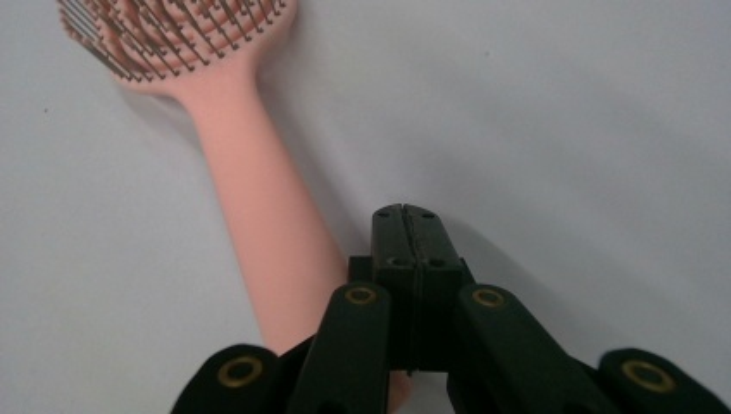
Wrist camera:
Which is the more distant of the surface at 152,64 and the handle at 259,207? The surface at 152,64
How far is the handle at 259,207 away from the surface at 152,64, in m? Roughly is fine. ~0.07 meters
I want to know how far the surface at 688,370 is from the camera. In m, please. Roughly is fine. ~0.10 meters
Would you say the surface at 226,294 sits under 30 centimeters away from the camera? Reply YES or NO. YES
